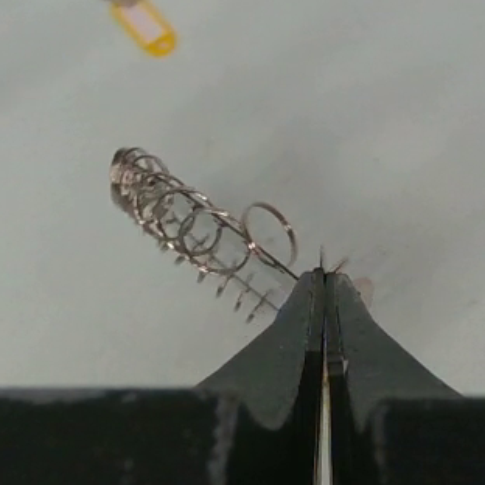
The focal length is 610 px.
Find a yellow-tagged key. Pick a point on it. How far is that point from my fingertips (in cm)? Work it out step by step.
Where the fingertips would meet: at (325, 284), depth ≈ 14.9 cm
Yellow-tagged key: at (142, 20), depth ≈ 38.1 cm
Ahead = object depth − fingertip depth = 38.1 − 14.9 = 23.2 cm
Right of the fingertips ≈ -11.7 cm
Down from the fingertips ≈ -13.9 cm
Distance = √(ahead² + right² + down²) = √(23.2² + (-11.7)² + (-13.9)²) = 29.5 cm
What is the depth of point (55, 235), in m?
0.34
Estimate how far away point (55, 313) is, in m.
0.34
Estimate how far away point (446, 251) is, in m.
0.39
